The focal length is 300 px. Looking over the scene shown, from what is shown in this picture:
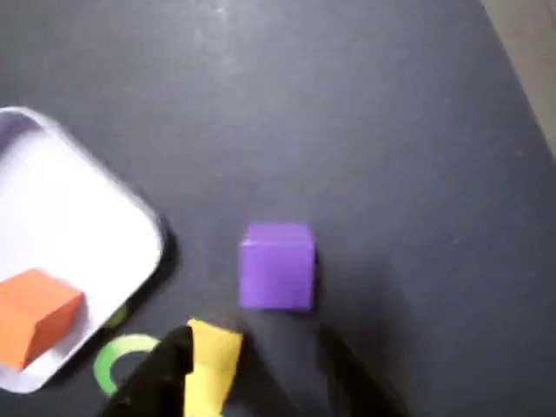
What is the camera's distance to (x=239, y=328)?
5.63 inches

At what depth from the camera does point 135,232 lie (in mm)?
132

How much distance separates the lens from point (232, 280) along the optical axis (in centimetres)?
13.8

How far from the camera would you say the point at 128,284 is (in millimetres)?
139

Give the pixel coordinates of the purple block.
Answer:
(276, 265)
